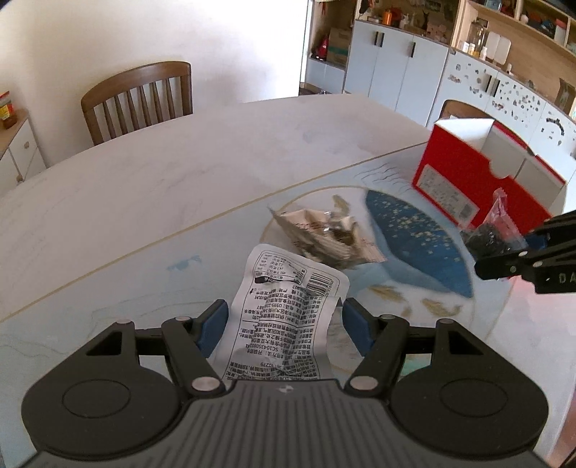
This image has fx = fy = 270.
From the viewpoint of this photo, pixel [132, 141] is 16 inches away.
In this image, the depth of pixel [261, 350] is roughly 5 inches.
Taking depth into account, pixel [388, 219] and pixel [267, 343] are 9 inches apart.
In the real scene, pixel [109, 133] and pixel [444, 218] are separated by 42 inches, point to point.
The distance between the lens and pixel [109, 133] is 32 inches.
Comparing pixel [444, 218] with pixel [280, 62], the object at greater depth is pixel [280, 62].
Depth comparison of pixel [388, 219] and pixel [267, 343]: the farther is pixel [388, 219].
